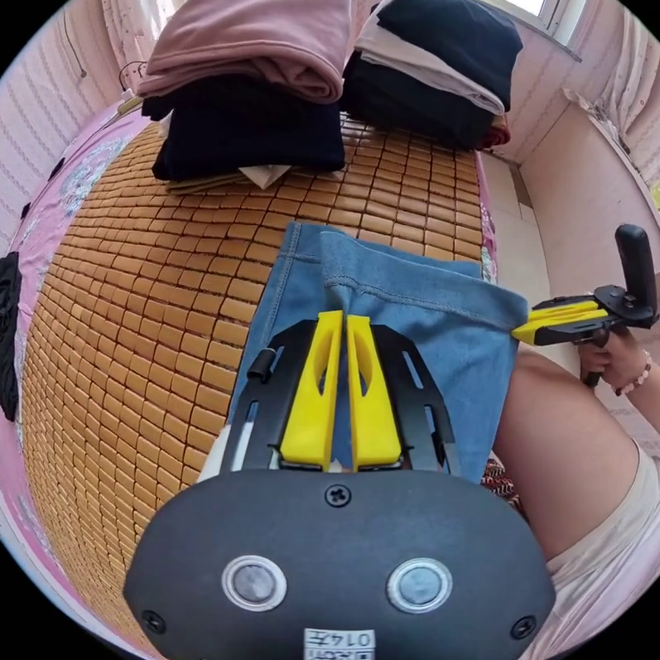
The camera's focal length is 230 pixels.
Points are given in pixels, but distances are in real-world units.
The distance from the spot at pixel 474,378 to the spot at pixel 555,339 is 9 centimetres.
Comparing the spot at pixel 405,272 with the spot at pixel 374,342, the nearer to the camera is the spot at pixel 374,342.
The real-world distance between the spot at pixel 405,272 and the spot at pixel 152,253 is approximately 33 centimetres.
Between the spot at pixel 152,253 and the spot at pixel 474,378, the lens is nearest to the spot at pixel 474,378.
In terms of distance to the camera, between the spot at pixel 514,464 and the spot at pixel 248,166 the larger belongs to the spot at pixel 248,166.
The spot at pixel 555,339 appears at a camera distance of 16 centimetres.
A straight line from the spot at pixel 248,166 to the spot at pixel 514,464 would be 46 centimetres long.
